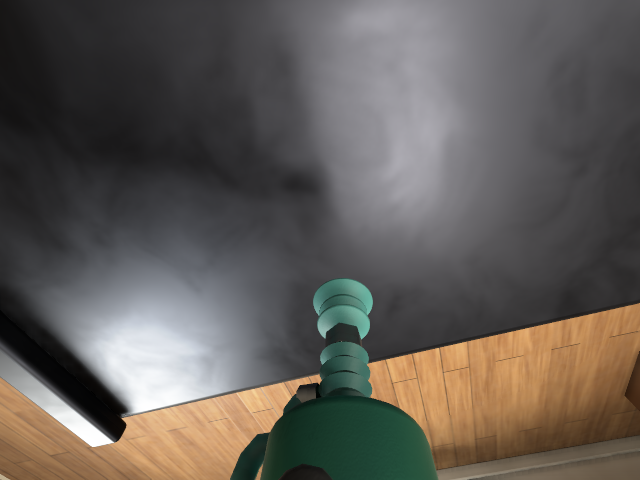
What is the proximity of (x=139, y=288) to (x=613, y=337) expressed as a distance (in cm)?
210.5

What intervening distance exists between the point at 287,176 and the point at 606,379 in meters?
2.347

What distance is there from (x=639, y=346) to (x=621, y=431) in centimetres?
86.7

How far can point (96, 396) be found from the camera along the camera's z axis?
0.252 m

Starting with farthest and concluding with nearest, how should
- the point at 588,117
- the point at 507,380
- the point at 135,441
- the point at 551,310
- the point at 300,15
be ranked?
the point at 135,441, the point at 507,380, the point at 551,310, the point at 588,117, the point at 300,15

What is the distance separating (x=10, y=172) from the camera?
0.160 metres

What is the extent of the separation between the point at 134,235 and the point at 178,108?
8.4 cm

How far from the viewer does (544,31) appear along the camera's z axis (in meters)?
0.135

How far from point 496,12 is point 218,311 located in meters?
0.233

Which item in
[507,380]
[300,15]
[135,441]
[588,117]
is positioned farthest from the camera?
[135,441]

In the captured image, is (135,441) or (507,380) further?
(135,441)

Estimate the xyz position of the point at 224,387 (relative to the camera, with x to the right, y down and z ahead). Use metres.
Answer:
(-0.084, 0.129, 0.253)

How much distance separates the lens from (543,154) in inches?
6.38

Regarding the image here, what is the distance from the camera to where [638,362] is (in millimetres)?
1543

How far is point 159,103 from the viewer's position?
0.476ft

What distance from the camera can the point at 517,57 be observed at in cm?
13.9

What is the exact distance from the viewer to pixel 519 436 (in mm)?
1897

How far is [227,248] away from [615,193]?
241 millimetres

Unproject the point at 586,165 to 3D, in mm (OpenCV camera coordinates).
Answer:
(153, -43, 166)

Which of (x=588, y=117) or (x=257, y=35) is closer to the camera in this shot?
(x=257, y=35)

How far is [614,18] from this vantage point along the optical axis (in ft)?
0.436

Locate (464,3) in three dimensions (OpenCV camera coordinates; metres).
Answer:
(0.064, -0.106, 0.129)

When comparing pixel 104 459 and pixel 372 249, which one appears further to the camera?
pixel 104 459
